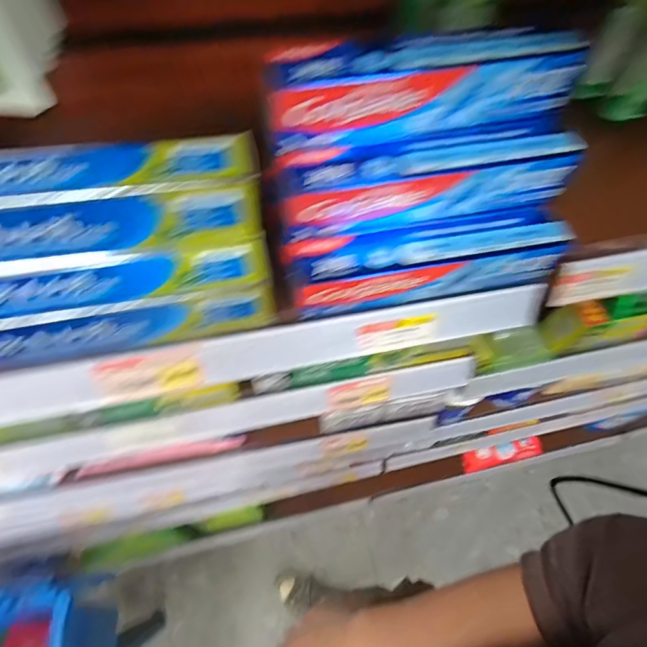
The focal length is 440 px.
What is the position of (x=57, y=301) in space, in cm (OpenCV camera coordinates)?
(-16.3, -1.3, 26.8)

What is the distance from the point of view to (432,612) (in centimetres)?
41.4

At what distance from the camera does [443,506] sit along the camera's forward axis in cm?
155.1

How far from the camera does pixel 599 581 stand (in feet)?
1.149

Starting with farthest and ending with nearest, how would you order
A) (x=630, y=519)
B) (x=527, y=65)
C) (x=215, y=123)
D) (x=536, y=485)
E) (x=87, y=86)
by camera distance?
(x=536, y=485)
(x=215, y=123)
(x=87, y=86)
(x=630, y=519)
(x=527, y=65)

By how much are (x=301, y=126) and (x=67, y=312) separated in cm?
18.3

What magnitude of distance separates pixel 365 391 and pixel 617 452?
1562mm

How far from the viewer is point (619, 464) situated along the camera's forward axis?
1.604 m

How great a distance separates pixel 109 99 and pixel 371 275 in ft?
1.062

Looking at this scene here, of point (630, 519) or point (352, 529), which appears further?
point (352, 529)

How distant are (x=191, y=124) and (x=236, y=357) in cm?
27.0

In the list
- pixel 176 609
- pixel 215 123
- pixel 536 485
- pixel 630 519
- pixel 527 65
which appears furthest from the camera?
pixel 536 485

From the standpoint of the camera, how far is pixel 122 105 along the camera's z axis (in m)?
0.432

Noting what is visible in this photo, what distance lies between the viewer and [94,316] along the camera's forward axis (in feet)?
0.904

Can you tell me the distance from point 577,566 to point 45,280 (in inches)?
18.43

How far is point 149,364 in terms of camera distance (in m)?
0.321

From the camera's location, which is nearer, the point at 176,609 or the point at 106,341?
the point at 106,341

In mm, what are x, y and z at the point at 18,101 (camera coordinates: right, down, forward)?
(-169, -123, 243)

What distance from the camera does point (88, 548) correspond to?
105.4cm

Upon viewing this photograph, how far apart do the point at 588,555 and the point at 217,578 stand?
1.389 metres

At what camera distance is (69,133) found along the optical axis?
0.422 metres

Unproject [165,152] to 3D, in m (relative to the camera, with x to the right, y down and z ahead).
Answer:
(-0.093, -0.101, 0.258)
